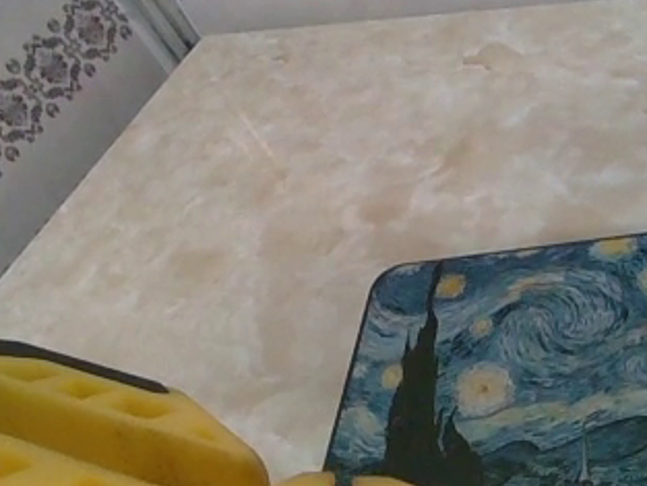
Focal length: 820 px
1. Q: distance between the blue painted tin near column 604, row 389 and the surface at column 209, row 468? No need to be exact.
I get 8 inches.
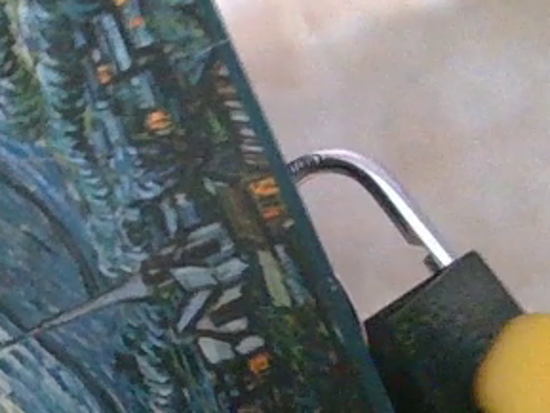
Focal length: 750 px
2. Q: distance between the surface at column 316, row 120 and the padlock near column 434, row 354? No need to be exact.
I get 3 inches.
